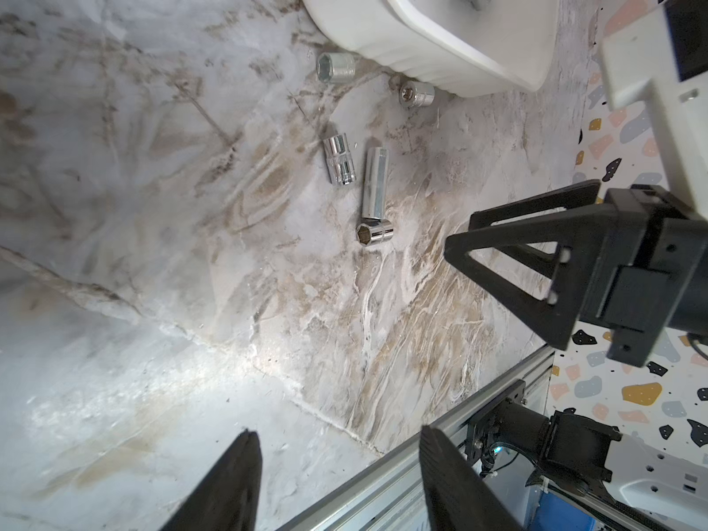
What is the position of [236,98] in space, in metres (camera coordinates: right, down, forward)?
(-0.062, -0.082, 0.157)

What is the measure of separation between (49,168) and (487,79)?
25.4cm

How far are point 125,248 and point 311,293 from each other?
0.354 ft

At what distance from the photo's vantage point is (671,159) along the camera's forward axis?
0.448 ft

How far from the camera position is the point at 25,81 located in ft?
0.349

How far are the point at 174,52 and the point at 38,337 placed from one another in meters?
0.129

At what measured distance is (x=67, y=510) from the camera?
126 mm

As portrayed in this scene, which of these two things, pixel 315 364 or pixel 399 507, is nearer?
pixel 315 364

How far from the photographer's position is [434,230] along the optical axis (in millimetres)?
299

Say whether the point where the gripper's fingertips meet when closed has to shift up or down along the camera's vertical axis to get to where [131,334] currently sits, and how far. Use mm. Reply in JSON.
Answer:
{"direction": "up", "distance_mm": 23}

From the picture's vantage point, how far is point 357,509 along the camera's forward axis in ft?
0.869

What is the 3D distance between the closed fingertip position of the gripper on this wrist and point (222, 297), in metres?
0.106

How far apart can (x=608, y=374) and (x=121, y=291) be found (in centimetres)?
82.0

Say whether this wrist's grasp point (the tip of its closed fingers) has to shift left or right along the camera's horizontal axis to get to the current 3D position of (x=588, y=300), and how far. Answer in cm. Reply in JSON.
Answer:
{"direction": "right", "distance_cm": 11.1}

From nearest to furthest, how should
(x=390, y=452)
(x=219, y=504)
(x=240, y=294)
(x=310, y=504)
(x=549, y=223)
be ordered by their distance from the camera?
(x=219, y=504), (x=549, y=223), (x=240, y=294), (x=310, y=504), (x=390, y=452)

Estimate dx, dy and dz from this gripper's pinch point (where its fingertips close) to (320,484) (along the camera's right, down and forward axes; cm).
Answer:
(-2.3, 11.1, 14.0)

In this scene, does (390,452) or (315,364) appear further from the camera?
(390,452)

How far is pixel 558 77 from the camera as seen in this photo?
0.473 meters

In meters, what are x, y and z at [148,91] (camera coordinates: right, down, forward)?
(-0.092, -0.072, 0.132)

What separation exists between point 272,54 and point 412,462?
1.174 feet

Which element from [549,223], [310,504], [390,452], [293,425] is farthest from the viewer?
[390,452]

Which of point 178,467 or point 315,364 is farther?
point 315,364

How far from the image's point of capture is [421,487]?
0.342 m

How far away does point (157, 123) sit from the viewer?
0.443ft

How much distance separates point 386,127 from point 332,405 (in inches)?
8.16

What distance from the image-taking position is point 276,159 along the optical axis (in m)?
0.177

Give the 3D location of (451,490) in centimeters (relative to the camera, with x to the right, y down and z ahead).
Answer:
(2.2, 4.9, 6.8)
